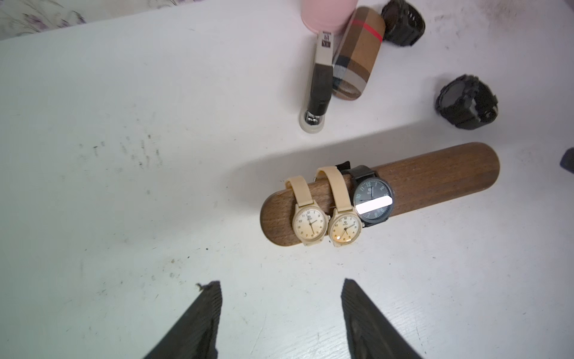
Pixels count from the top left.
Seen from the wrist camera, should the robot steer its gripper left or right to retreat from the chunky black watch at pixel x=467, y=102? left
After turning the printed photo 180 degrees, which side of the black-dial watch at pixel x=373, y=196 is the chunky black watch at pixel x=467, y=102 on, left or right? left
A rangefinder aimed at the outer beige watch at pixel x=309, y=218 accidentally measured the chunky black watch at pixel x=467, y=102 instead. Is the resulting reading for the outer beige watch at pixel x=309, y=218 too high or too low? too high
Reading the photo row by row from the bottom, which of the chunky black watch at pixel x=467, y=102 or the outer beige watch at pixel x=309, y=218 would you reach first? the outer beige watch
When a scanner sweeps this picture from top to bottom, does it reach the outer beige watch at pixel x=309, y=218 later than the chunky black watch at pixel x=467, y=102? yes
